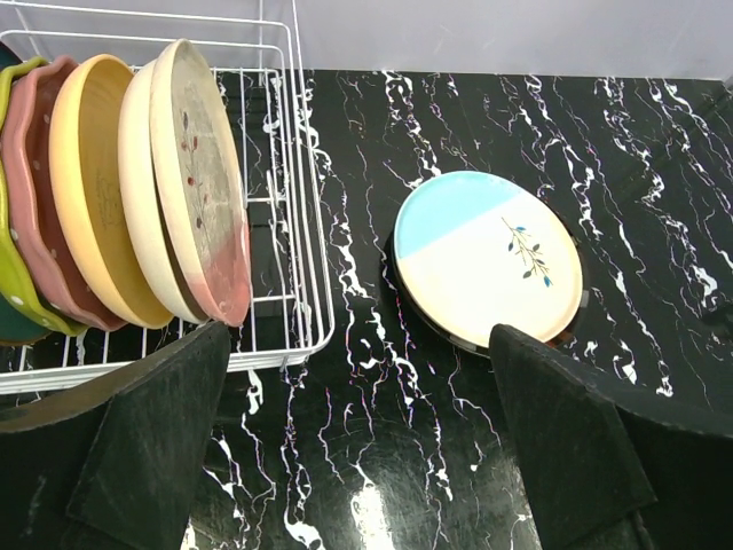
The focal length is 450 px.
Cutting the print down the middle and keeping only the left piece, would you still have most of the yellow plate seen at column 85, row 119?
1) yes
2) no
1) yes
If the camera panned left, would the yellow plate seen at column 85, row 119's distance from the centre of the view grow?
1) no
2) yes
1) no
